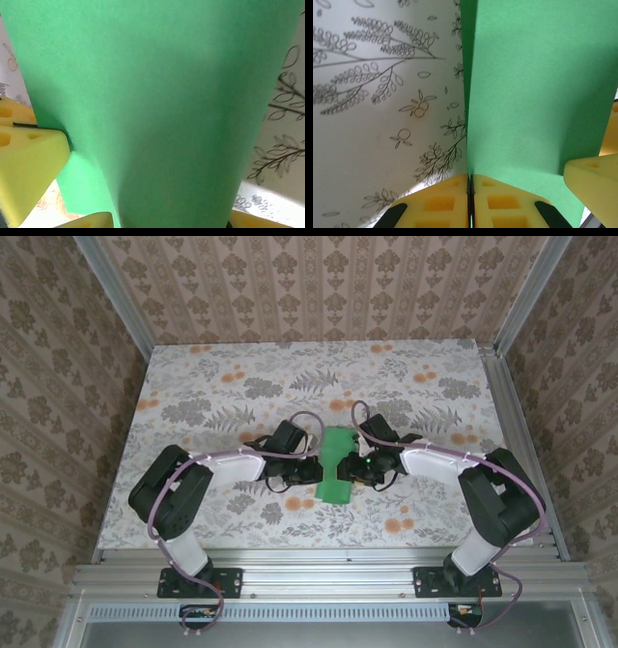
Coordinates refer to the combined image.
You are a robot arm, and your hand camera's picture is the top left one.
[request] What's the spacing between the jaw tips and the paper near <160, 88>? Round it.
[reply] 5 centimeters
